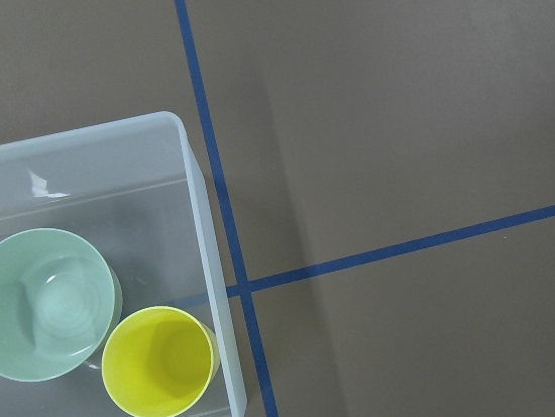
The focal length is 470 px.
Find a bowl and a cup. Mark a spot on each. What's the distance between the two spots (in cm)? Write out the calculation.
Bowl: at (50, 304), depth ≈ 41.3 cm
Cup: at (157, 361), depth ≈ 39.8 cm
Gap in the image plane ≈ 11.0 cm
Depth gap = 41.3 - 39.8 = 1.5 cm
Straight-line distance = √(gap in the image plane² + depth gap²) = √(11.0² + 1.5²) = 11.1 cm
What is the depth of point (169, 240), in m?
0.425
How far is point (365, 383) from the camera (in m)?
0.407
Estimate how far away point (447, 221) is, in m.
0.434
